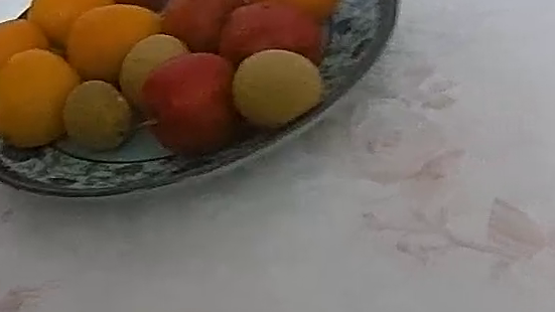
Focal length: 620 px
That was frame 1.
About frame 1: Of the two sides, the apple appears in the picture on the left.
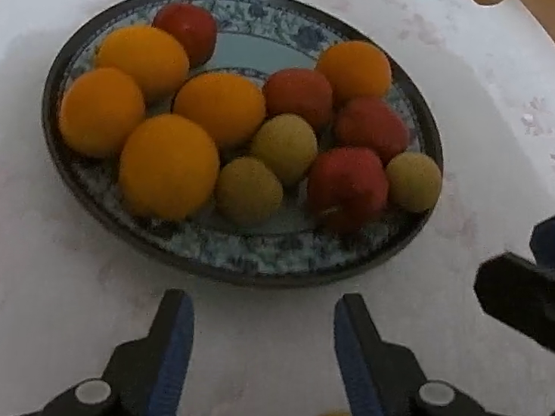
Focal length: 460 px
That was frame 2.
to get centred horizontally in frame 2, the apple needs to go left.
